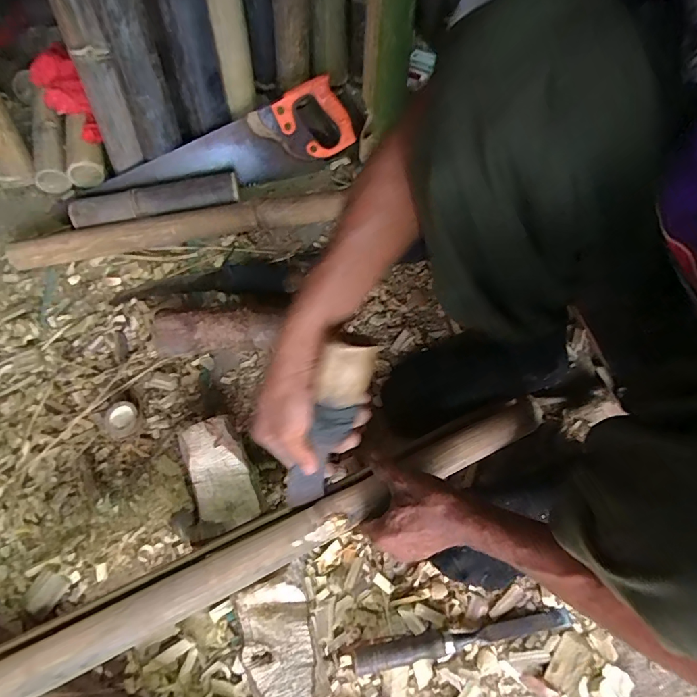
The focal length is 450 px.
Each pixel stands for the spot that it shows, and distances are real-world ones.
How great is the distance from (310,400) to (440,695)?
1.176ft

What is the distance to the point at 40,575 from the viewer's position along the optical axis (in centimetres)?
53.4

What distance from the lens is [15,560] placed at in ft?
1.791

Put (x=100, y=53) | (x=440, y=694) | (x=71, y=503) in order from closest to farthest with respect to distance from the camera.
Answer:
(x=440, y=694) → (x=71, y=503) → (x=100, y=53)

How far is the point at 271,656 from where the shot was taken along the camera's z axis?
0.452 meters

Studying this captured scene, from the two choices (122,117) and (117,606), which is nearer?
(117,606)

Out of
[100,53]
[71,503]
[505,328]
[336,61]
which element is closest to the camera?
[505,328]

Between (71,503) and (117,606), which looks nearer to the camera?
(117,606)

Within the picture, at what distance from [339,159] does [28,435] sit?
625mm

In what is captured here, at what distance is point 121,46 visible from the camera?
0.600 metres

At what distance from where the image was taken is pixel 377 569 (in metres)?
0.523

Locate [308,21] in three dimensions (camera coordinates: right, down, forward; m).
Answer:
(-0.066, -0.544, 0.742)

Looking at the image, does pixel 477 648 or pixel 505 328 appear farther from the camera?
pixel 477 648

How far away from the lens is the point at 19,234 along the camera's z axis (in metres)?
0.728

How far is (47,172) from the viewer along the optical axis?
0.737 metres

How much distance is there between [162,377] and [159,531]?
0.207 meters

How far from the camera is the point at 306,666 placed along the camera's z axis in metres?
0.451

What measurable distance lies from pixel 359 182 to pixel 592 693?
56.3 centimetres

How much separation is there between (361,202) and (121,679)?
0.568m

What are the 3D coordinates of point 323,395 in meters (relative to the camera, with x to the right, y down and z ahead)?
(-0.022, 0.042, 0.397)

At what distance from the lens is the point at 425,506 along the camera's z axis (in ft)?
1.395

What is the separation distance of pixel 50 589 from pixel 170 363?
30.4cm

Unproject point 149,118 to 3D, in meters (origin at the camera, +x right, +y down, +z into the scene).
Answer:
(-0.303, -0.350, 0.680)
